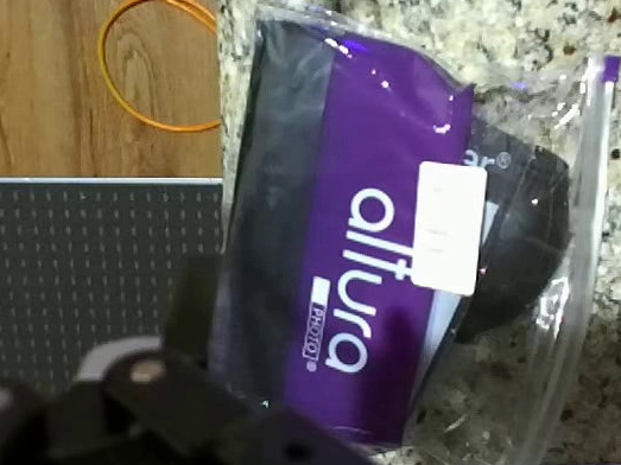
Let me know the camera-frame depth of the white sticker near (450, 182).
about 335 millimetres

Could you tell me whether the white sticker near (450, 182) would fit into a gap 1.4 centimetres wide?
no

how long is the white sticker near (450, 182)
about 50 millimetres

